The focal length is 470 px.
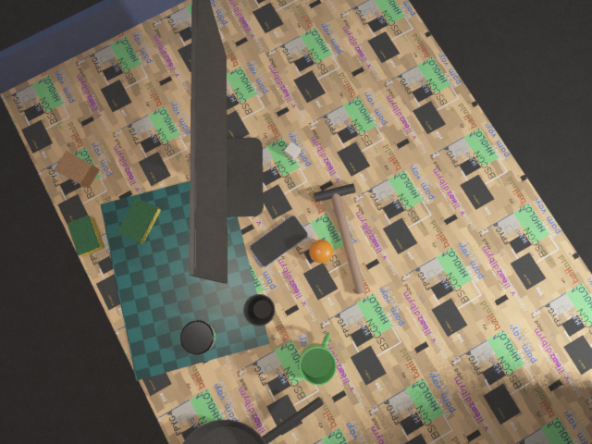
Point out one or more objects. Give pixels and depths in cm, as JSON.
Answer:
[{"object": "mug", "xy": [317, 363], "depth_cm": 118.5}, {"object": "box", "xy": [77, 169], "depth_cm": 122.6}, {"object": "phone", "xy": [278, 240], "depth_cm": 123.4}, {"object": "monitor", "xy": [214, 154], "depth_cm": 97.2}]

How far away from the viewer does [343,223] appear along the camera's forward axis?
1.22 meters

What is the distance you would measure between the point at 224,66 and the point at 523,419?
45.44 inches

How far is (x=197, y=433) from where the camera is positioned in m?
1.13

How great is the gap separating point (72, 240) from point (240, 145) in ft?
1.65

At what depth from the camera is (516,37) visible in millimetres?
2099

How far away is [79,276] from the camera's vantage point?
193.2 cm

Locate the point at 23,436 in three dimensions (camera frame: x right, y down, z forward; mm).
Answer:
(-1071, 842, 1829)

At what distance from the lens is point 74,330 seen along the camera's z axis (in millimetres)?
1895

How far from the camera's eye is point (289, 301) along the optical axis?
1.22 m

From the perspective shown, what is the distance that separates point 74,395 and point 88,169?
43.00 inches

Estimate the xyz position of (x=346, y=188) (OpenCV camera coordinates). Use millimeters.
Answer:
(134, -90, 1238)

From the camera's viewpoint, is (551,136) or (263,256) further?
(551,136)

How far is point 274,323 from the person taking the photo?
47.48 inches

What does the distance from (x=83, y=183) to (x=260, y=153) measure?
47.6cm

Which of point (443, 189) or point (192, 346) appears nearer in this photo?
point (192, 346)

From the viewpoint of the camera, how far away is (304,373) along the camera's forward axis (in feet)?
3.82

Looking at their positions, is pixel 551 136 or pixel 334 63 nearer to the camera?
pixel 334 63
